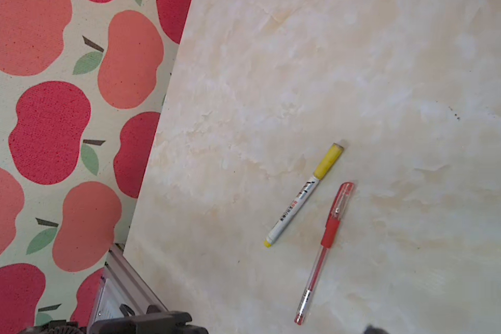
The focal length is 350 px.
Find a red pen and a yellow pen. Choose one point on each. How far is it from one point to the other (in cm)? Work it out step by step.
Red pen: at (347, 187), depth ≈ 35.8 cm
Yellow pen: at (336, 150), depth ≈ 37.3 cm
Offset across the image ≈ 3.6 cm
Depth offset = 37.3 − 35.8 = 1.5 cm
Total distance = √(offset across the image² + depth offset²) = √(3.6² + 1.5²) = 3.9 cm
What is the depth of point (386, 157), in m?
0.340
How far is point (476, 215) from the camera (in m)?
0.275
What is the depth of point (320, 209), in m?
0.384
